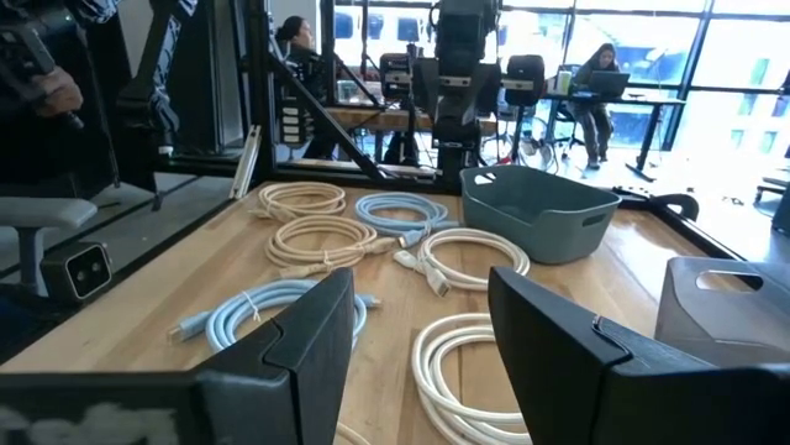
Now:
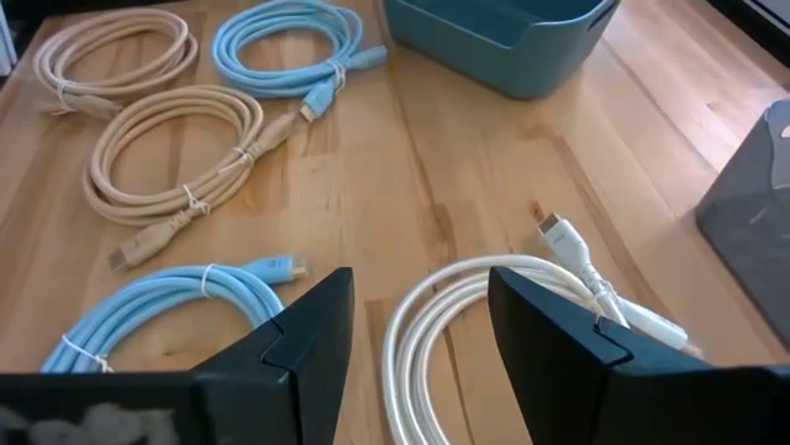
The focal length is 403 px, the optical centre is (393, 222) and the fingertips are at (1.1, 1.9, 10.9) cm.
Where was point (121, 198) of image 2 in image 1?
[286, 248]
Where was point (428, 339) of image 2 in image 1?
[445, 347]
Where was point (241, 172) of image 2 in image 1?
[356, 256]
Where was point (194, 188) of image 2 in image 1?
[328, 253]
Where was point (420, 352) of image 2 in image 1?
[438, 352]
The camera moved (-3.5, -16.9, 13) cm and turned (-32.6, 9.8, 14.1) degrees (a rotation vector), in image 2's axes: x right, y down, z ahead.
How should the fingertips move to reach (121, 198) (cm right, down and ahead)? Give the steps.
In image 1: (286, 248)
Lens distortion: small
With the camera's turn undone = (286, 248) rotated by (32.6, -9.8, -14.1) degrees = (168, 38)
Shift in y = 38 - 198 = -160 px
Pixels from centre = 38 - 222 = -184 px
Depth = (focal length * move down - pixels from centre * move ahead) / shift = (403 * (-16.9) - (-184) * 13) / (-160) = (-6810.7 - (-2392)) / (-160) = -4418.7 / (-160) = 27.6 cm
Right of the camera ~ -18.9 cm
Down from the camera ~ -1.6 cm
From the fingertips = (right, down, depth) - fingertips = (-18.9, -1.6, 27.6) - (1.1, 1.9, 10.9) = (-20.0, -3.5, 16.7) cm
Is that point where the fingertips would close? no
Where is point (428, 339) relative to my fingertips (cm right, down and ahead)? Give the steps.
In image 1: (445, 347)
Lens distortion: small
With the camera's turn undone = (445, 347) rotated by (32.6, -9.8, -14.1) degrees = (374, 105)
Shift in y = 105 - 339 = -234 px
Pixels from centre = 105 - 222 = -117 px
Depth = (focal length * move down - pixels from centre * move ahead) / shift = (403 * (-16.9) - (-117) * 13) / (-234) = (-6810.7 - (-1521)) / (-234) = -5289.7 / (-234) = 22.6 cm
Right of the camera = (x - centre x) * depth / focal length = (428 - 393) * 22.6 / 403 = 2.0 cm
Down from the camera = (y - centre y) * depth / focal length = (339 - 222) * 22.6 / 403 = 6.6 cm
From the fingertips = (right, down, depth) - fingertips = (2.0, 6.6, 22.6) - (1.1, 1.9, 10.9) = (0.9, 4.7, 11.7) cm
Is that point where the fingertips would close? no
